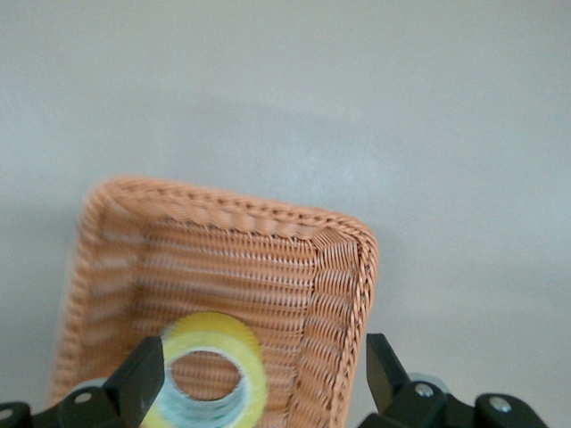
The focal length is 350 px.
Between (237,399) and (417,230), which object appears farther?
(417,230)

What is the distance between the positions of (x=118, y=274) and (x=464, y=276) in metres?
0.347

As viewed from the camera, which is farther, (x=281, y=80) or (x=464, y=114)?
(x=464, y=114)

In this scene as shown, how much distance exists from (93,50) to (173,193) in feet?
0.537

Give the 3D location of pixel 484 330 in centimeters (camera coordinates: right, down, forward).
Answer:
(21.7, 12.6, 37.6)

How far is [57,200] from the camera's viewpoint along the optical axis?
31.3 centimetres

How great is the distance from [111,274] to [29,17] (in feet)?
0.787

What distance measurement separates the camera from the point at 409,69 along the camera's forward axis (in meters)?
0.353

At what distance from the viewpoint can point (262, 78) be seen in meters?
0.335

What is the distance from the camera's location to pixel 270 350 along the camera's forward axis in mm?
342

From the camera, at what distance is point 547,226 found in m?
0.380

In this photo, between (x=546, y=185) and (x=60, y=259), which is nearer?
(x=60, y=259)

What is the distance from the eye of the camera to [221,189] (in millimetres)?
336

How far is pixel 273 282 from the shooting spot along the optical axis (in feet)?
1.113

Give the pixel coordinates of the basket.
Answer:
(357, 267)

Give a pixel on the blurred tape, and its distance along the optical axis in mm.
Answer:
(228, 335), 306 mm

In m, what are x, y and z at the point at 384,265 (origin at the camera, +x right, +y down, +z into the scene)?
(0.100, 0.052, 0.359)

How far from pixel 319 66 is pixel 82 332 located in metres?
0.320

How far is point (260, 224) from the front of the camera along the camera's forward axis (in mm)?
316
